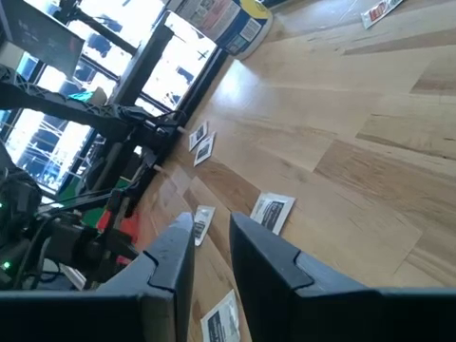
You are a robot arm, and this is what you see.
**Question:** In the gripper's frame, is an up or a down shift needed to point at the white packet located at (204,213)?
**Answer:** It's down in the gripper's frame.

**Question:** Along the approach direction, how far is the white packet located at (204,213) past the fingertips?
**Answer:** Something like 11.9 inches.

